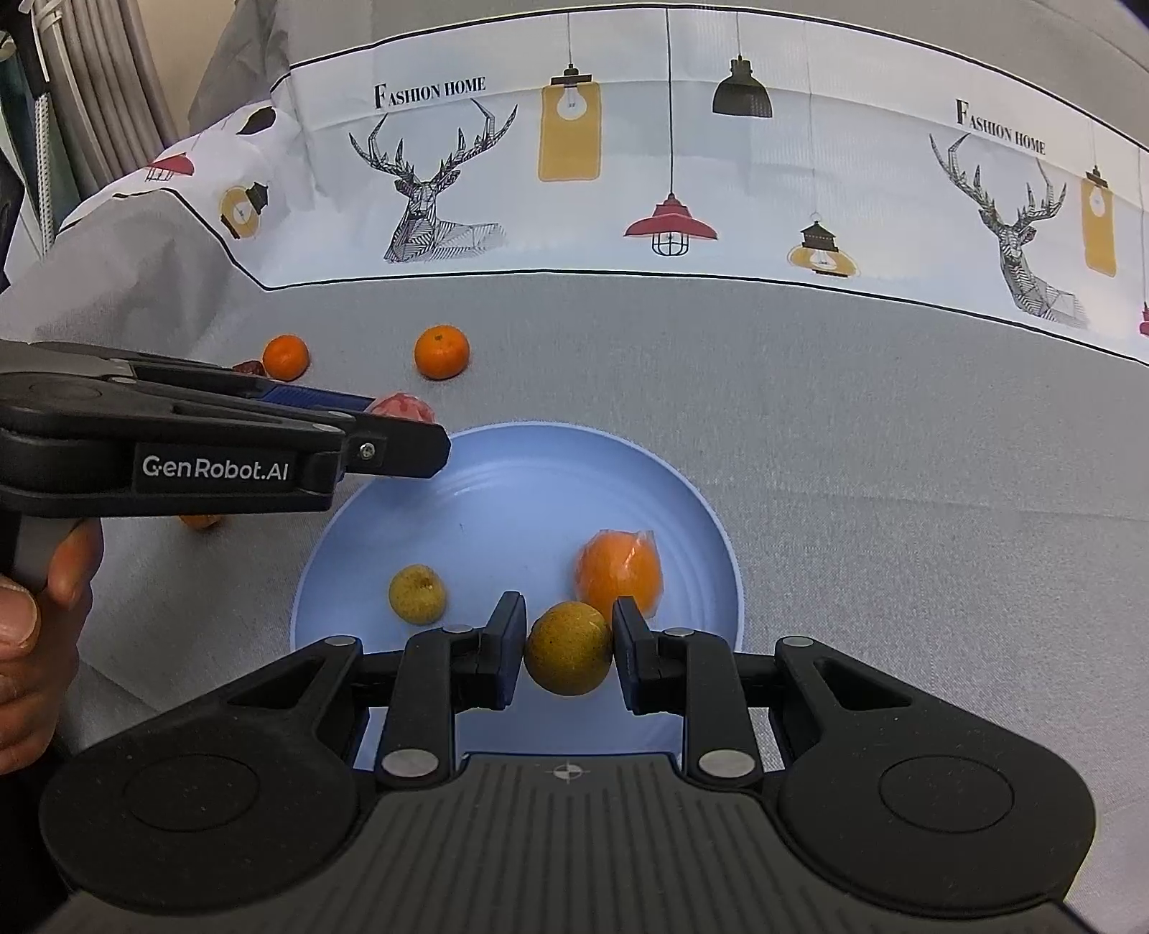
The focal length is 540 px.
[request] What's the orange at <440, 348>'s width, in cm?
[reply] Around 3.9 cm.
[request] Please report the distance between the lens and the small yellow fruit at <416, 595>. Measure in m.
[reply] Around 0.231 m.
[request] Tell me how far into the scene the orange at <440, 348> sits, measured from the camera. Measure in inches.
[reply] Around 13.7 in.
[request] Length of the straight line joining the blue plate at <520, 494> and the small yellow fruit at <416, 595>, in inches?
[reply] Around 3.1 in.
